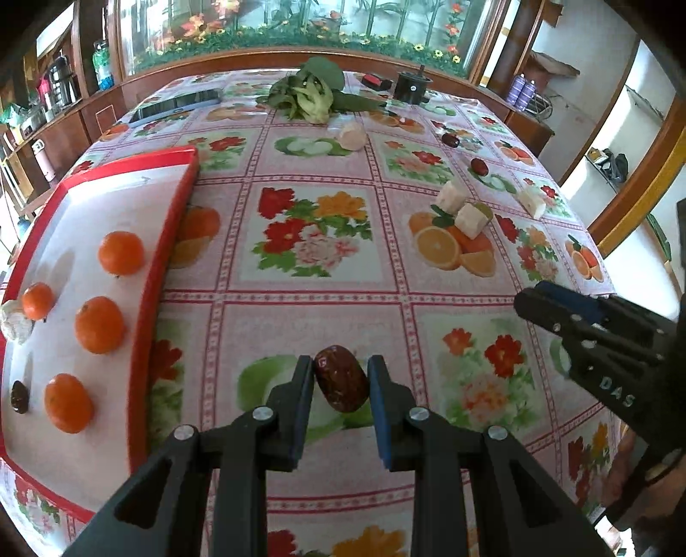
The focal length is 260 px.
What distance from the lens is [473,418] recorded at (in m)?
0.14

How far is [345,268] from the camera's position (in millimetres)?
182

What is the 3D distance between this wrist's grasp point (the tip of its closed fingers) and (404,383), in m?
0.05

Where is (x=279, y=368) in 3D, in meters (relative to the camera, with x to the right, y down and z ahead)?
(-0.034, 0.041, 0.142)

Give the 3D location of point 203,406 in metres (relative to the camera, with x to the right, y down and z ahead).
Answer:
(-0.076, 0.062, 0.123)

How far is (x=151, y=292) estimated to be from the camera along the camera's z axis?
0.13 metres

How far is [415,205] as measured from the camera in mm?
230

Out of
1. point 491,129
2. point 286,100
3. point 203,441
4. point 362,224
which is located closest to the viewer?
point 203,441

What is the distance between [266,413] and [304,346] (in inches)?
2.86

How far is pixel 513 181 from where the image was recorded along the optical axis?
1.018 ft

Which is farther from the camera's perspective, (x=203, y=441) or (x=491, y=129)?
(x=491, y=129)

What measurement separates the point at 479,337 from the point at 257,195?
0.689 feet

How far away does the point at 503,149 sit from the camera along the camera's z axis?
36.3 cm

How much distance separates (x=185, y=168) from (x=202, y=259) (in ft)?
0.38

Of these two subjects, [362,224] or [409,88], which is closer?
[362,224]

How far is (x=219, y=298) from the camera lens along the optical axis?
0.16 m

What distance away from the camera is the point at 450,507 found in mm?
42

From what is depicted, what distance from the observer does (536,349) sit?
0.570 ft

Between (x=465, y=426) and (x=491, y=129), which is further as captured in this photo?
(x=491, y=129)

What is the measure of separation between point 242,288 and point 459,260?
171mm

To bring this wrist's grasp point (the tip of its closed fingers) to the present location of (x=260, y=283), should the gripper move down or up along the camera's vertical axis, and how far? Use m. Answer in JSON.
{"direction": "up", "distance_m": 0.042}

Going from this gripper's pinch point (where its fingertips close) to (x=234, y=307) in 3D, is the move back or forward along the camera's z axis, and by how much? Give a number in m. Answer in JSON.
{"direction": "forward", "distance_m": 0.025}

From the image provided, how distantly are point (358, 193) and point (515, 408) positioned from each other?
21.9cm

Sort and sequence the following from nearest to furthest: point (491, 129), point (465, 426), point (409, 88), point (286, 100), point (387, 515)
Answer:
1. point (387, 515)
2. point (465, 426)
3. point (286, 100)
4. point (409, 88)
5. point (491, 129)

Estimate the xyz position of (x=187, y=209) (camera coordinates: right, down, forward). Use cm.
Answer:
(-13.0, -7.3, 19.0)

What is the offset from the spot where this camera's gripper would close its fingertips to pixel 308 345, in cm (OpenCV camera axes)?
(-1.8, -0.5, 2.1)

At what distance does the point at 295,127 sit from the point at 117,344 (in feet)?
0.98
